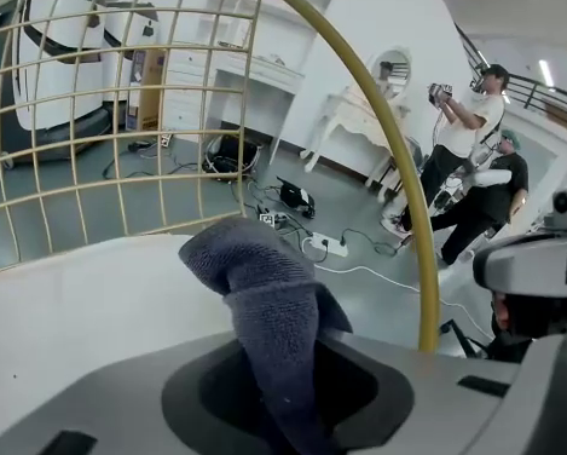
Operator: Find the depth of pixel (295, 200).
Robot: Estimated at 112.0 centimetres.
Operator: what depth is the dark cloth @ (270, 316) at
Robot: Around 6.6 centimetres.
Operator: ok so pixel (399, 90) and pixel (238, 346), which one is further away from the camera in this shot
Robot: It's pixel (399, 90).
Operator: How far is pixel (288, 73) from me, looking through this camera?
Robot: I'd estimate 109.7 centimetres.
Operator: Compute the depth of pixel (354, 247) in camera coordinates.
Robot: Depth: 111.1 centimetres.
